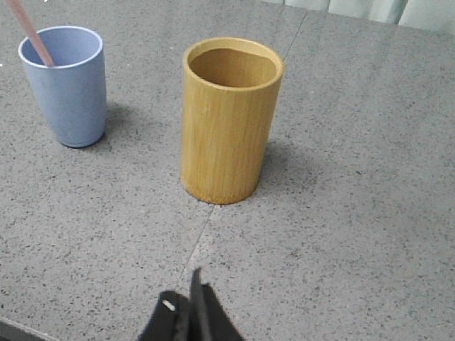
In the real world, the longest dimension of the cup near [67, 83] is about 5 inches.
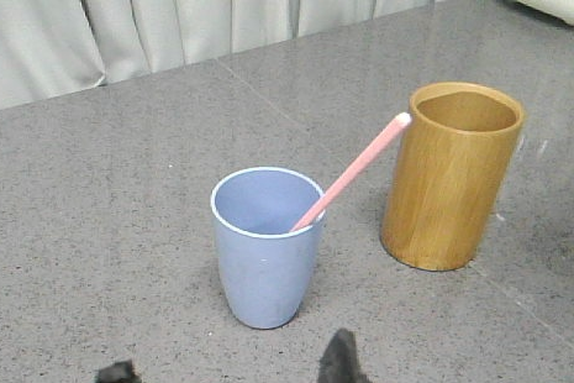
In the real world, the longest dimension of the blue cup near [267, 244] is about 5 inches.
